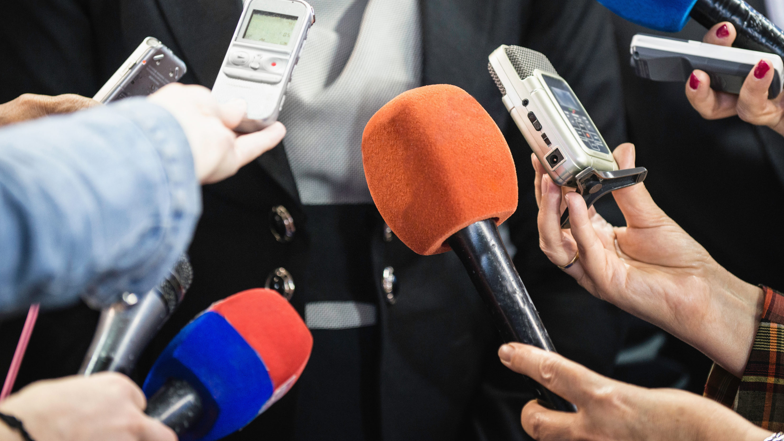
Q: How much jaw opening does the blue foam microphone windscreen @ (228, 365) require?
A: 6.6 centimeters.
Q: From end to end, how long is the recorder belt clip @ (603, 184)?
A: 5.8 centimeters.
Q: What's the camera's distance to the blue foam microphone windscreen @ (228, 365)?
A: 51.2 centimeters.
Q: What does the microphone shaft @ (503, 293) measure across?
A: 2.4 centimeters.
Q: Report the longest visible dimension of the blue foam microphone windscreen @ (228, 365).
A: 10.0 centimeters.
